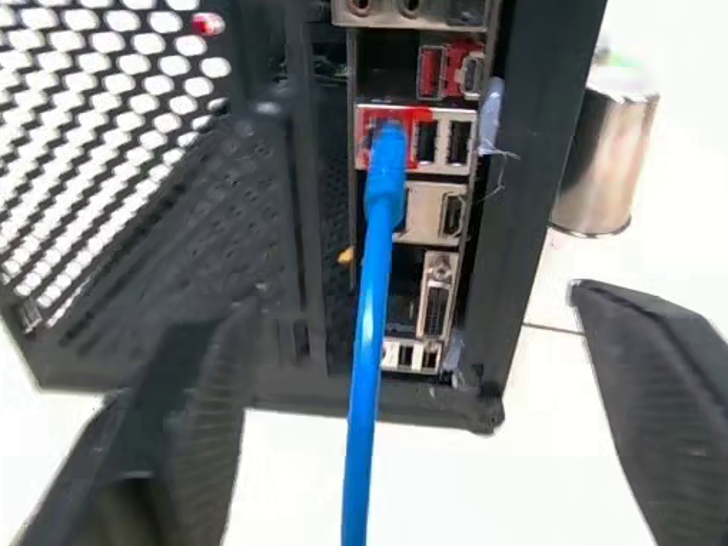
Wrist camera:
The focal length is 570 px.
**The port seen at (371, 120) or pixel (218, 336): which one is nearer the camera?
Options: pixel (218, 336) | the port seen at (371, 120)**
pixel (218, 336)

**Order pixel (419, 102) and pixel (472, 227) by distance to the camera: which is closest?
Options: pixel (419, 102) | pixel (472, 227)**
pixel (419, 102)

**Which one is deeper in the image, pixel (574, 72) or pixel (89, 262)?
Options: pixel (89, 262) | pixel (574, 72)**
pixel (89, 262)

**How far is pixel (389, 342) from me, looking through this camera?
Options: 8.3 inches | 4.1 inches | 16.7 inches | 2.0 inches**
8.3 inches

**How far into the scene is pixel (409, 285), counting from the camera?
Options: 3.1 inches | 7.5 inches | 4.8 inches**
7.5 inches

